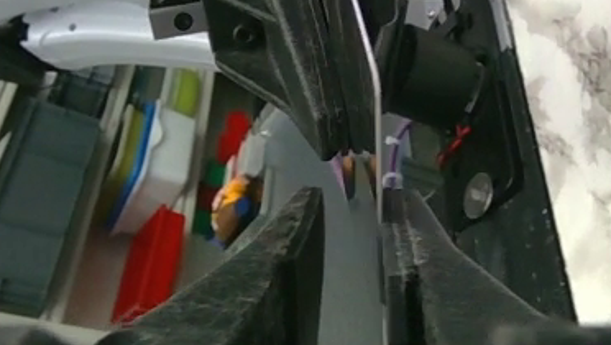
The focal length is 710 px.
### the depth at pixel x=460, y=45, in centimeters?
48.0 centimeters.

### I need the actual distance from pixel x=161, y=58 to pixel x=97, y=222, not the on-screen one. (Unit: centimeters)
199.1 centimeters.

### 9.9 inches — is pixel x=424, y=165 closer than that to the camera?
No.

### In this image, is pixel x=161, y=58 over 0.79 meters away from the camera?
No.

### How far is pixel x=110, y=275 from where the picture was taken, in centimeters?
236.0 centimeters.

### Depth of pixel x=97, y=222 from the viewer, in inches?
94.2 inches.

